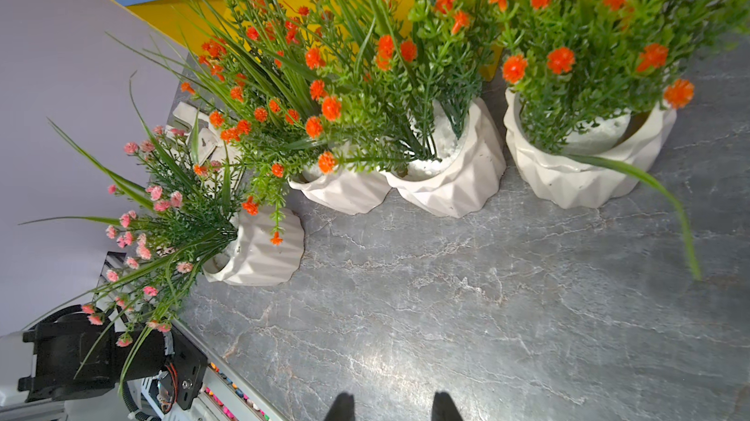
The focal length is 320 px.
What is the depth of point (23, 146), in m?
0.494
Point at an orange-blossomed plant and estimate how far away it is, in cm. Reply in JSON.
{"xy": [603, 28], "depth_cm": 11.7}
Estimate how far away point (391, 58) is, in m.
0.141
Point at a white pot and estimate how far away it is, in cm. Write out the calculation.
Pixel: (457, 192)
Opposite edges: (414, 204), (499, 137)
Span in pixels = sqrt((499 - 414)**2 + (204 - 137)**2) = 108 px
Real span ~ 7.6 cm
Distance = focal length * real span / span in pixels = 320 * 7.6 / 108 = 22.5 cm
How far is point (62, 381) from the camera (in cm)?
33.9
